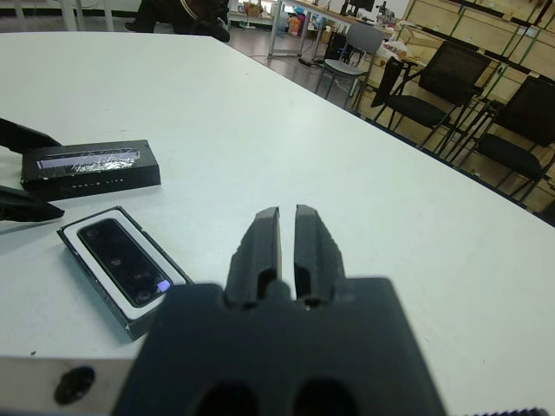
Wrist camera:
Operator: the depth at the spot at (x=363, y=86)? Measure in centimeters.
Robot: ~234.6 centimeters
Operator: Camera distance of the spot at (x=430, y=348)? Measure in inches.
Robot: ~8.6 inches
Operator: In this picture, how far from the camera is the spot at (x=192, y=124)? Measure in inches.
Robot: ~15.7 inches
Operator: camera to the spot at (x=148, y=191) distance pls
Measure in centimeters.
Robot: ~27.1 centimeters
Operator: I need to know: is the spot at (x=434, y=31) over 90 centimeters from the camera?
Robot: yes
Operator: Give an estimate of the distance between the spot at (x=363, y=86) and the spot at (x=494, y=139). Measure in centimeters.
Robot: ~116.0 centimeters
